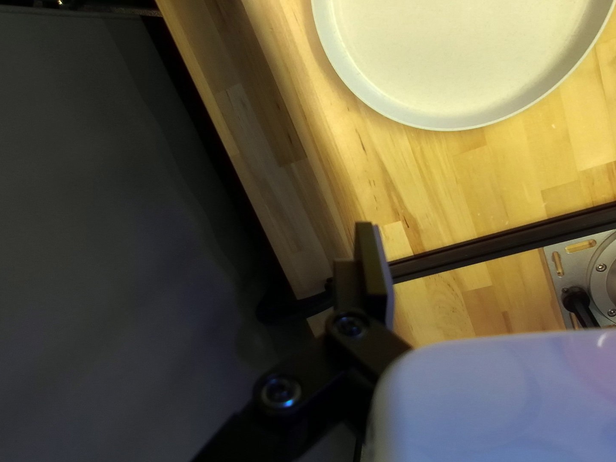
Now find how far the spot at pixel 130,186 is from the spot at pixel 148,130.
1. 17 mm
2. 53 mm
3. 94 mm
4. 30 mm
3
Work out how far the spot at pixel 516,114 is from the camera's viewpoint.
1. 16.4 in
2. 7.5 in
1
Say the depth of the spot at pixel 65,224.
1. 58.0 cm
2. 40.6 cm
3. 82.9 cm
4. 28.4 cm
2
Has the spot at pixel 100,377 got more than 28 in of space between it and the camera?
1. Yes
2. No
2
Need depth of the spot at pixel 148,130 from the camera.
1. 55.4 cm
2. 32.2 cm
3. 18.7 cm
1
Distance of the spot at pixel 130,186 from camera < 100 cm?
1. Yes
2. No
1
